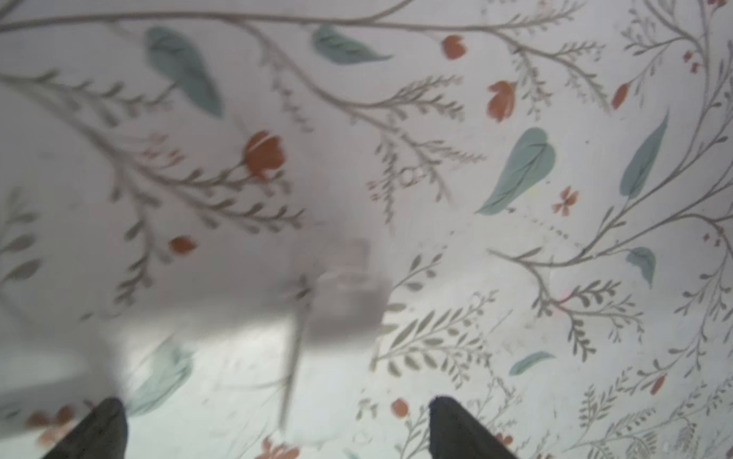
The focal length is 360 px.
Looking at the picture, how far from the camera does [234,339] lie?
0.10 metres

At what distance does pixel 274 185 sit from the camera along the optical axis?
9.4 cm

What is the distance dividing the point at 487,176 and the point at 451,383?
7.5 centimetres

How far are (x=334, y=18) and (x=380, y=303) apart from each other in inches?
3.18

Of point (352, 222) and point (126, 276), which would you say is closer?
point (126, 276)

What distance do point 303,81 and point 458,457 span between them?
0.310 ft

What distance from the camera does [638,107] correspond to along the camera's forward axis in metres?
0.15

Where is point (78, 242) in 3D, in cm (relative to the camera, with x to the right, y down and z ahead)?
(-6.9, 0.3, 7.3)

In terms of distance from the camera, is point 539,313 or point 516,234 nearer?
point 516,234

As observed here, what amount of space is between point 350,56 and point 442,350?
102 millimetres

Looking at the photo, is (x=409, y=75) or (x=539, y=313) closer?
(x=409, y=75)

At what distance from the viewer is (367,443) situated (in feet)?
0.46

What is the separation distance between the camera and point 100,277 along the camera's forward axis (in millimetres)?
78

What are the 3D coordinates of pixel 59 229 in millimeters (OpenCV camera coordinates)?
(-71, 0, 70)

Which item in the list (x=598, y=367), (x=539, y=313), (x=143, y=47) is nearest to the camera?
(x=143, y=47)

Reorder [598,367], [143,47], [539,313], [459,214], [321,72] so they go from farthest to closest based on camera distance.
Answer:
[598,367], [539,313], [459,214], [321,72], [143,47]

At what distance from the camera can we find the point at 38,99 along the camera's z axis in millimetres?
62

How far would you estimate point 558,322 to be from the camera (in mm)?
172

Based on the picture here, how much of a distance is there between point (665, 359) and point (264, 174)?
0.23 metres

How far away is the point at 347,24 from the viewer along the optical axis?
0.09 m

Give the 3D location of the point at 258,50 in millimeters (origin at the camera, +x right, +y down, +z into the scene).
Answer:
(-26, -41, 82)

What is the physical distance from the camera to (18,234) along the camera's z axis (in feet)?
0.22

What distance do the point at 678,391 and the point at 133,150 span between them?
0.934 feet
